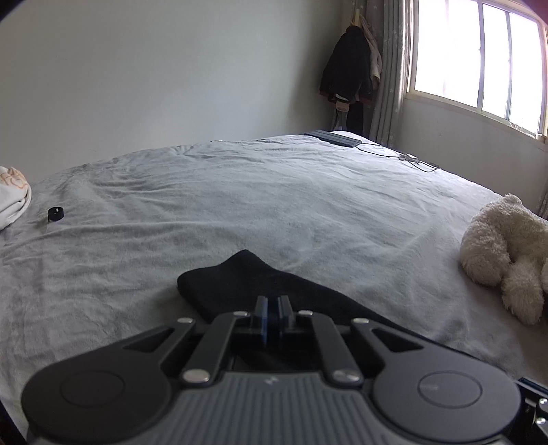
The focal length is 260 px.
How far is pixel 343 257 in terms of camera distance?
269mm

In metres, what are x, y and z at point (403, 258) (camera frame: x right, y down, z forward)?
(0.156, 0.020, 0.273)

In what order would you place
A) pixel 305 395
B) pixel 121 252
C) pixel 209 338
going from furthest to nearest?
pixel 121 252 > pixel 209 338 > pixel 305 395

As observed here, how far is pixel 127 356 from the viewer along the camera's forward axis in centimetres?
6.1

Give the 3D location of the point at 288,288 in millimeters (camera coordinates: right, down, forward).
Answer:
(14, 38, 206)

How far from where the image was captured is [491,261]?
0.231 metres

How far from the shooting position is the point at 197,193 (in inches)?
15.44

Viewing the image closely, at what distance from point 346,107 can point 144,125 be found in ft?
5.292

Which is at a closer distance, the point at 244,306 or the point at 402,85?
the point at 244,306

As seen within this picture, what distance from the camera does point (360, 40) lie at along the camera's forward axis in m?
1.585

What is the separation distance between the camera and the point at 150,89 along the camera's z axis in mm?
1059

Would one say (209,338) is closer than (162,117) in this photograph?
Yes

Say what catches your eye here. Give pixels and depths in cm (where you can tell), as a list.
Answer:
- grey bed [274, 192]: 43.1 cm
- dark tablet [334, 138]: 112.4 cm
- white garment [12, 195]
- small black ring [55, 214]

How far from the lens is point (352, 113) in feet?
6.620

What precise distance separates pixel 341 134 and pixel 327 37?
129.6 cm

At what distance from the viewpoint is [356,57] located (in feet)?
5.285

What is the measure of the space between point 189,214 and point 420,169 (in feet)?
3.003

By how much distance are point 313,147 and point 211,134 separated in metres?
0.835
